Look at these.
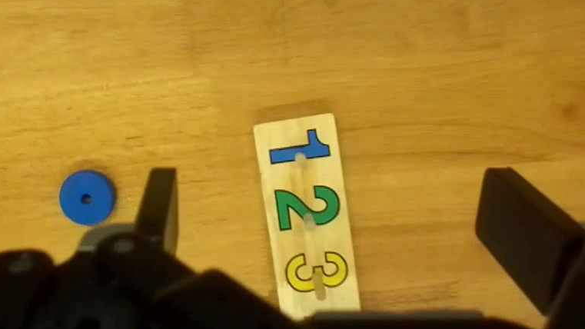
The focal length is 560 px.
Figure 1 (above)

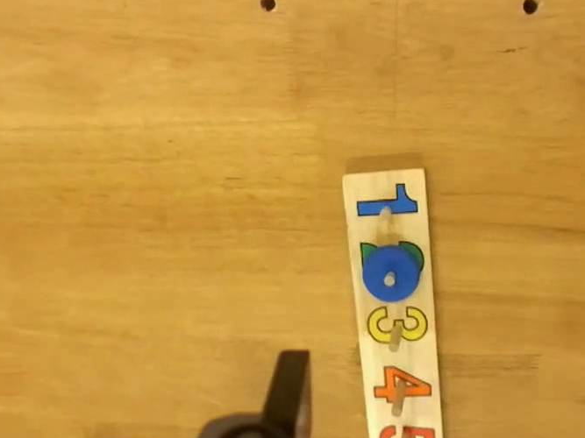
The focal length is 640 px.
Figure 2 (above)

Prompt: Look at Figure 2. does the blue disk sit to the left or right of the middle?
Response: right

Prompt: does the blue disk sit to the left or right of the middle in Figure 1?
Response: left

